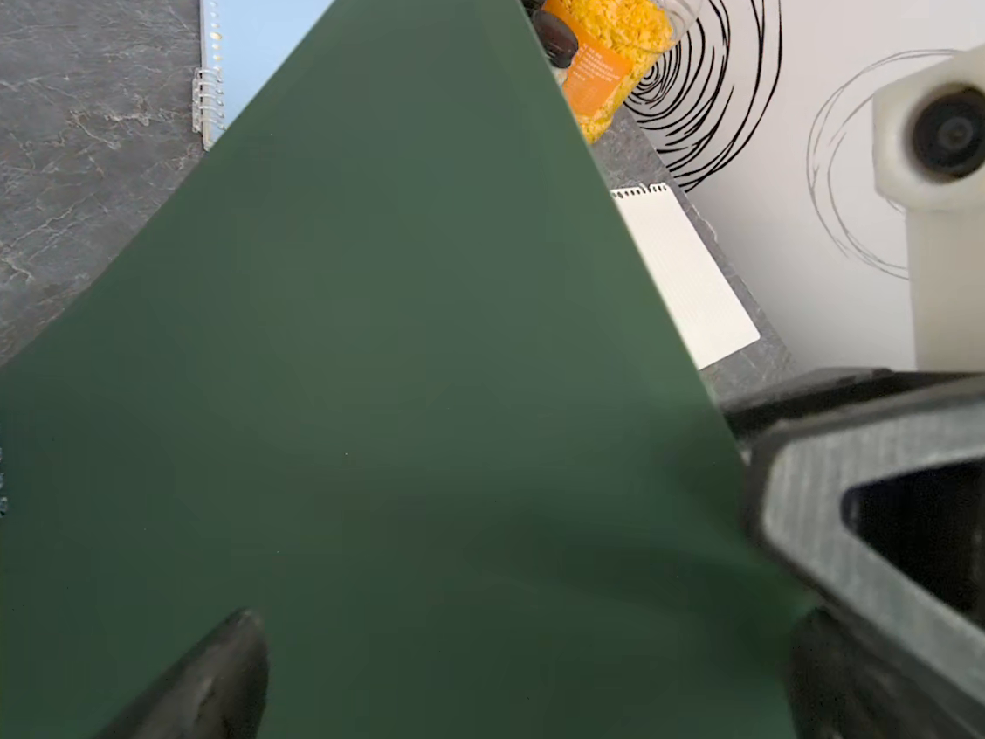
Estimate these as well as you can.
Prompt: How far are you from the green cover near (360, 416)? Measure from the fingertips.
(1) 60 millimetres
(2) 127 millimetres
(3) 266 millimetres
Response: (1) 60 millimetres

